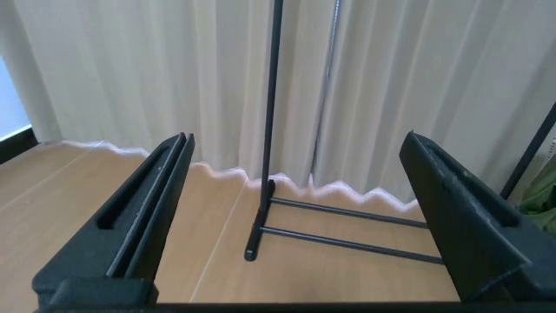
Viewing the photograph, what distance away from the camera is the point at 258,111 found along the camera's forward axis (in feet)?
3.683

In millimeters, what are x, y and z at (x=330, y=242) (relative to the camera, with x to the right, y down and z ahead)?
(196, 309, 1016)

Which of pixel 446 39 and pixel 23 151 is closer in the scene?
pixel 446 39

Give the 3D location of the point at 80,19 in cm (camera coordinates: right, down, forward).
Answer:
(-76.5, -53.4, 109.1)

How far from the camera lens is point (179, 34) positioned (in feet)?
3.438

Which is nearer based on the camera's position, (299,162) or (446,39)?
(446,39)

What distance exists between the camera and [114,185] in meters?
1.208

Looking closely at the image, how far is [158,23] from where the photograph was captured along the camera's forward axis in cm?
102.7

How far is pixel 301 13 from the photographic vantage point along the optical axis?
0.958m

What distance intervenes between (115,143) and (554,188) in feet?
5.388

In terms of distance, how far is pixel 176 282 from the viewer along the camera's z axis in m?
0.860

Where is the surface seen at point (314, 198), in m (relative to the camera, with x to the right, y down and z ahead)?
(0.169, 0.184, 1.235)

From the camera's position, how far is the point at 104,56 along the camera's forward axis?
1.157 metres

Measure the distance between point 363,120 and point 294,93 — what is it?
284 millimetres

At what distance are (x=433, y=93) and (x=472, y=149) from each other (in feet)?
0.919

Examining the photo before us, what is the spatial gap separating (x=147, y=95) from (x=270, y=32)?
2.009ft

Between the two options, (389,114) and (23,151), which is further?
(23,151)

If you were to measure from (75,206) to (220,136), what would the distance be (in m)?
0.634

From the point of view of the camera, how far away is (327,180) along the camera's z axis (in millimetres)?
1250

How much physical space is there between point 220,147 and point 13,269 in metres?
0.793

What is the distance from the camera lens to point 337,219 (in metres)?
1.130
